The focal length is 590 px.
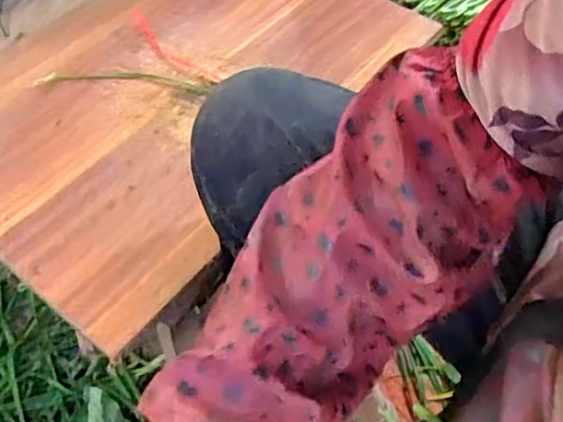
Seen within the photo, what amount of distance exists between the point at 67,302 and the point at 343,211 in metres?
0.31

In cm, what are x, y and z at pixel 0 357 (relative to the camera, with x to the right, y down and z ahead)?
(-33.8, 17.3, 73.3)

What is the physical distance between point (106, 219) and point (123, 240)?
0.03m

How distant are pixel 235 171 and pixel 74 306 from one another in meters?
0.20

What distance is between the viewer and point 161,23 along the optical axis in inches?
28.13

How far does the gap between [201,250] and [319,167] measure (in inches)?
8.83

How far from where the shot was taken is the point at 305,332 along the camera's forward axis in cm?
31.3

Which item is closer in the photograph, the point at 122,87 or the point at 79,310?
the point at 79,310

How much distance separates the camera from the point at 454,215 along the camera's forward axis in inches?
11.63

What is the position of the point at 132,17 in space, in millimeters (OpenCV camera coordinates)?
(-186, -241, 722)

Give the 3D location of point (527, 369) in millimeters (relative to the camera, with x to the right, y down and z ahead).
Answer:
(147, 93, 361)

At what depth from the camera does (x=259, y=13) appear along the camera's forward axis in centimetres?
73.6

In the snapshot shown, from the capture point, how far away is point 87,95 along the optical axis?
65.5 centimetres

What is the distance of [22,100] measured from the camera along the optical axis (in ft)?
2.12

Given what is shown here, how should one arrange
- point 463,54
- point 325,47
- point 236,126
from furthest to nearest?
point 325,47
point 236,126
point 463,54

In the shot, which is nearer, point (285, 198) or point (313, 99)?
point (285, 198)

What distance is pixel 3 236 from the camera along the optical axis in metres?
0.55

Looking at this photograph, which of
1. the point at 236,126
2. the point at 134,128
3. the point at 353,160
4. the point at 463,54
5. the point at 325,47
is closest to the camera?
the point at 463,54

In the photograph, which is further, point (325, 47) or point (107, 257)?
point (325, 47)

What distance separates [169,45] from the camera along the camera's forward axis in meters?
0.70

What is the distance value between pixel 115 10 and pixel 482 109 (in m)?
0.59

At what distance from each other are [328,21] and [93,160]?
334 millimetres

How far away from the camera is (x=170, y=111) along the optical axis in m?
0.64
